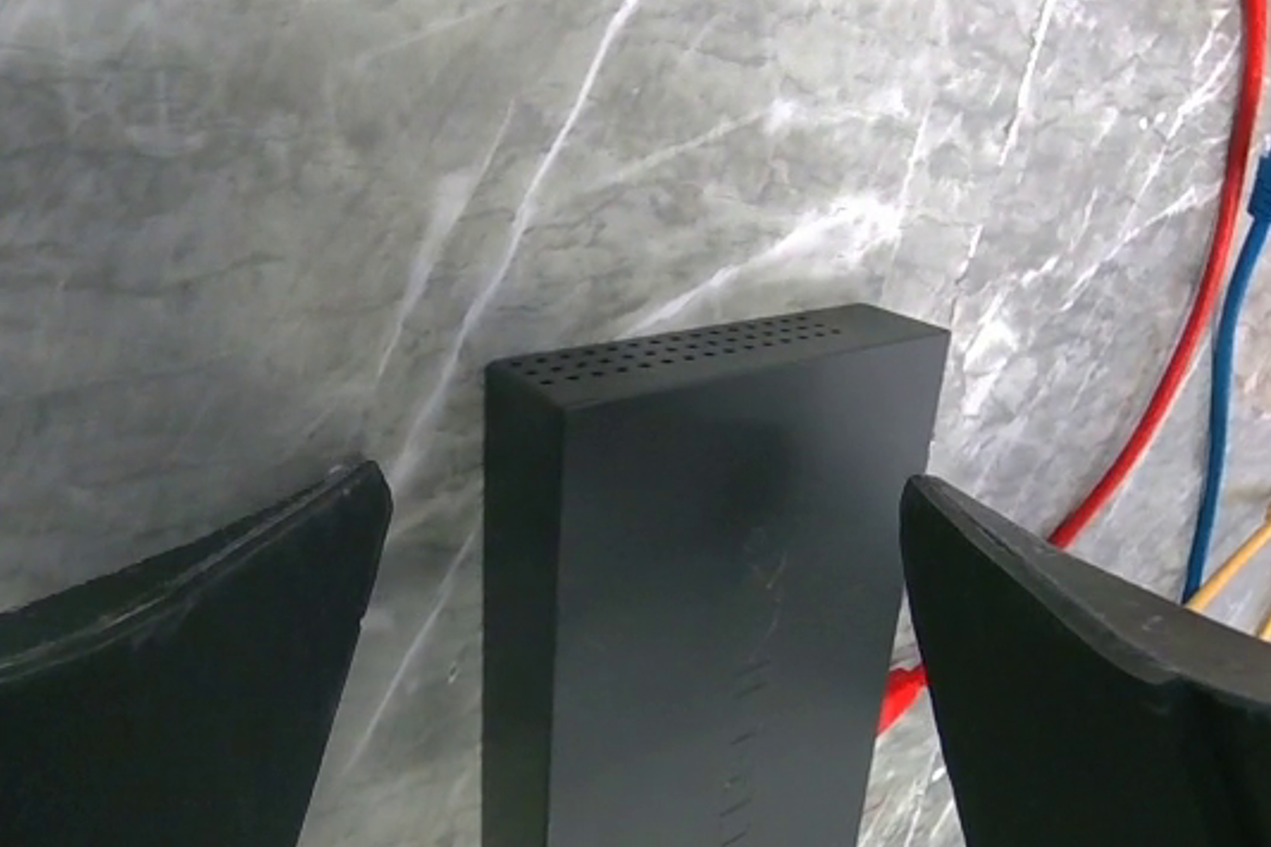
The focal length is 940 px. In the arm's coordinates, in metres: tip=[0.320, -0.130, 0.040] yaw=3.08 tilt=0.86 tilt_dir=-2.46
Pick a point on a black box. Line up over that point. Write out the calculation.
Black box: at (692, 576)
Going straight down, the gripper lands at: (615, 481)
Error right in the image ≈ 0.018 m
Error up in the image ≈ -0.025 m
Image right, in the arm's axes = (cos(yaw), sin(yaw)) = (cos(3.08), sin(3.08)) = (-0.998, 0.062)
Image up, in the arm's axes = (-sin(yaw), cos(yaw)) = (-0.062, -0.998)
Move = error right × image right + error up × image up = 0.018 × (-0.998, 0.062) + (-0.025) × (-0.062, -0.998) = (-0.016, 0.026) m
Goal = tip + move = (0.320, -0.130) + (-0.016, 0.026) = (0.304, -0.104) m
Length of the move = √((-0.016)² + 0.026²) = 0.031 m
Lined up before moving (within 0.02 m)? 0.031 ≥ 0.02, so no
